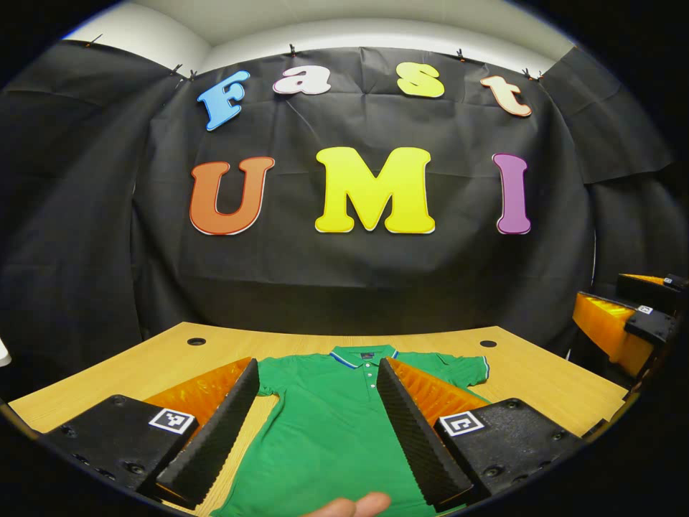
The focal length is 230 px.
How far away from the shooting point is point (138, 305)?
24.03 inches

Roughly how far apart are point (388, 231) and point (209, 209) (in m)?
0.579

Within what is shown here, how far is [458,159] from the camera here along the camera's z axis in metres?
0.592

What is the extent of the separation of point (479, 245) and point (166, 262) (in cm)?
103.8

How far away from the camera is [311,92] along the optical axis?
0.645 metres

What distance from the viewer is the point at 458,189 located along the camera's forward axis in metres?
0.598

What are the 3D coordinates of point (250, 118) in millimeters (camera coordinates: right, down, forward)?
(-337, -589, 651)

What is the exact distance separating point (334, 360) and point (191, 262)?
1.873 ft

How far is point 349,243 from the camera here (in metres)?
0.639

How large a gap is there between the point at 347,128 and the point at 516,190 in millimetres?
593

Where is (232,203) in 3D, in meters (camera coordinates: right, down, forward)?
(-0.360, -0.204, 0.662)

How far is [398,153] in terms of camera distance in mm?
615

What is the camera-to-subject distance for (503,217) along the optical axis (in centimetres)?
57.2

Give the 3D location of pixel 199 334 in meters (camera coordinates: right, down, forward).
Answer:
(-0.437, 0.264, 0.562)

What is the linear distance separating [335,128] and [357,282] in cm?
56.4

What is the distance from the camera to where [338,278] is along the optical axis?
641 millimetres

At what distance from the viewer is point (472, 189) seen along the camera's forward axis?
589 mm

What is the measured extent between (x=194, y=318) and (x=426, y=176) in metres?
0.925
